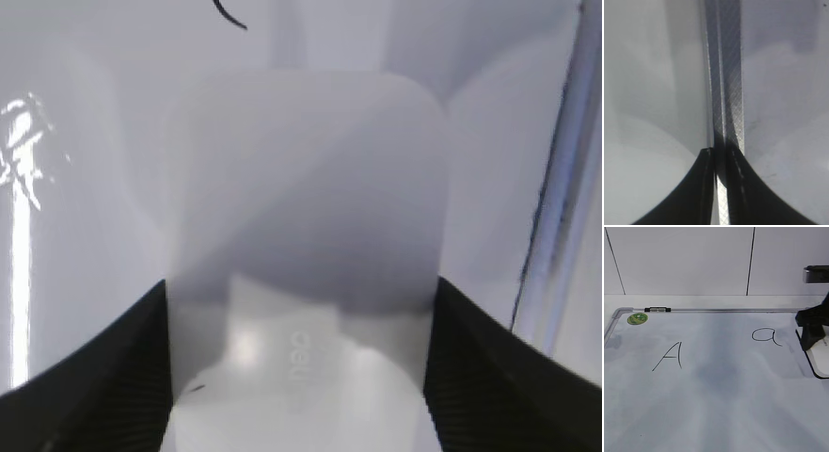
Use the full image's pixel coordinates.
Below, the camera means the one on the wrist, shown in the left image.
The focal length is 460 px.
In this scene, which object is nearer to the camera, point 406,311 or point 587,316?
point 406,311

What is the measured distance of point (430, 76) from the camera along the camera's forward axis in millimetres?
195

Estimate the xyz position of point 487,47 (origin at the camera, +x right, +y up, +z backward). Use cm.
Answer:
(7.5, 6.6, -19.1)

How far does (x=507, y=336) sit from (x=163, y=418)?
74 mm

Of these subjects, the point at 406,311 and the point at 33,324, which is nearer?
the point at 406,311

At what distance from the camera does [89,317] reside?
0.223m

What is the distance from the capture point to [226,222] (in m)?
0.102

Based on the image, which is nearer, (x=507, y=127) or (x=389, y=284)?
(x=389, y=284)

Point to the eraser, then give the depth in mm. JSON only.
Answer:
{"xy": [301, 206], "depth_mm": 102}

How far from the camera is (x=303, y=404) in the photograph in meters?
0.110

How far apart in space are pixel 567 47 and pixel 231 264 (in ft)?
0.553

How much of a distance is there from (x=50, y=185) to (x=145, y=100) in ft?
0.196

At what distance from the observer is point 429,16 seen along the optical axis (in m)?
0.190

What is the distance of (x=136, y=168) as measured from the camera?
0.679 ft

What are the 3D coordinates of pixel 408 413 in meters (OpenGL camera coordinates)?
(0.025, -0.049, -0.112)

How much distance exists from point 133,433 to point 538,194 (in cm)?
18.2

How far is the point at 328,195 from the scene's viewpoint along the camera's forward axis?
102 millimetres

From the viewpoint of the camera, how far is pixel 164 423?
10.3cm
